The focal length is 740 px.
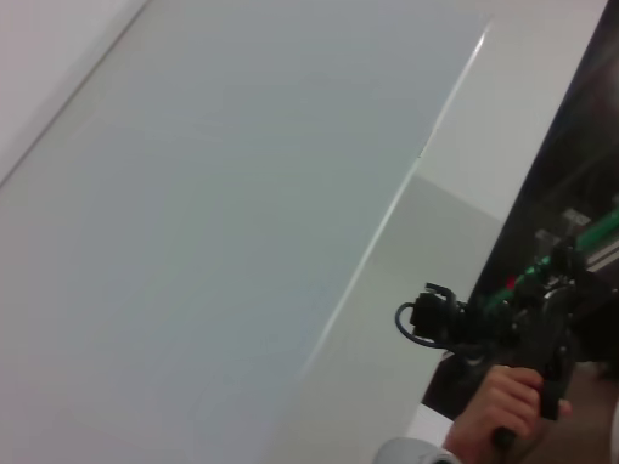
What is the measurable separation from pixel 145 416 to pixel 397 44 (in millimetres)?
531

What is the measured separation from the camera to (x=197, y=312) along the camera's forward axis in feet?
2.56

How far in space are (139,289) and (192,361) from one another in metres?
0.10

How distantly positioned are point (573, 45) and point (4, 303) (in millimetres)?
1812

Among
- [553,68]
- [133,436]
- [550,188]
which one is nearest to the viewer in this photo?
[133,436]

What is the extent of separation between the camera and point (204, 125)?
2.796ft

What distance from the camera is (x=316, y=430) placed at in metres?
1.62

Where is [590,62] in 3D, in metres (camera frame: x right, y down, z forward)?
(1.070, -0.647, 2.895)

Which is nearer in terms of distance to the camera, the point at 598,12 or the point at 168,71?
the point at 168,71

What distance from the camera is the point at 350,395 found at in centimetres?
165.7

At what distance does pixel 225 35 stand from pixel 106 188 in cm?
23.8

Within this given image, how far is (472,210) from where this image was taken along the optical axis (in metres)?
1.87

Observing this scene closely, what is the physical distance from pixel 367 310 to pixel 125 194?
99.6cm

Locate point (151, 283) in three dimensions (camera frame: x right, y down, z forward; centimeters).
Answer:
(-16.9, 5.5, 78.5)

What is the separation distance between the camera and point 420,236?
1813 mm

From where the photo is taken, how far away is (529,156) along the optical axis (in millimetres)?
1954

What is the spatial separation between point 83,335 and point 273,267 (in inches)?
8.29

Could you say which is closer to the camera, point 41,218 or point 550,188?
point 41,218

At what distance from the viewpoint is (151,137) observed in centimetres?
83.9

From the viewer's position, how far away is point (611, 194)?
3.55 metres

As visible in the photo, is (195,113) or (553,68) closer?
(195,113)

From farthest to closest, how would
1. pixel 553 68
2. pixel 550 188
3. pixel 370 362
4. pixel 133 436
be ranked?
pixel 550 188 → pixel 553 68 → pixel 370 362 → pixel 133 436

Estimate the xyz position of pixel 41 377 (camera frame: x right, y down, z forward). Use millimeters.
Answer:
(-269, 147, 741)
